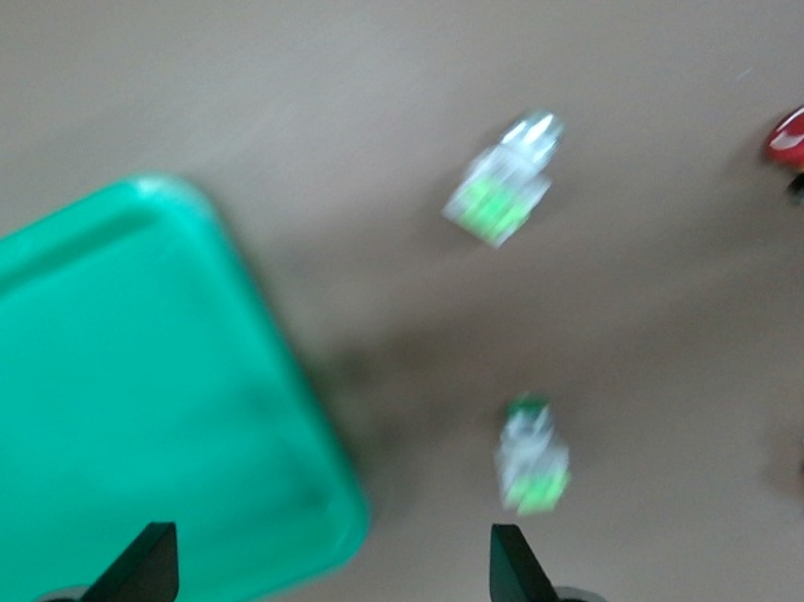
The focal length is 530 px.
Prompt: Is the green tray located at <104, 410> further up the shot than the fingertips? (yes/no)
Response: Yes

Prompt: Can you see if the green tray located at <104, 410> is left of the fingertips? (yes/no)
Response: Yes

